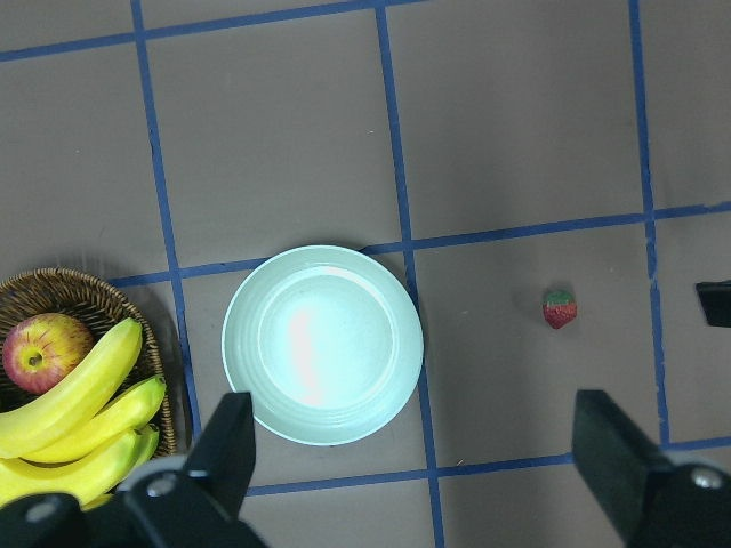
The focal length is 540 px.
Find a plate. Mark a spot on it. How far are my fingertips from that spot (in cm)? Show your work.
Where the fingertips would meet: pixel (413, 401), depth ~ 15.9 cm
Plate: pixel (323, 337), depth ~ 53.3 cm
Forward = object depth - fingertip depth = 53.3 - 15.9 = 37.4 cm
Right of the fingertips ~ -6.2 cm
Down from the fingertips ~ 2.7 cm
Distance = sqrt(forward**2 + right**2 + down**2) = sqrt(37.4**2 + (-6.2)**2 + 2.7**2) = 38.0 cm
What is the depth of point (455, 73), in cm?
51.4
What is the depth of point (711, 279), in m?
0.526
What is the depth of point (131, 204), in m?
0.532
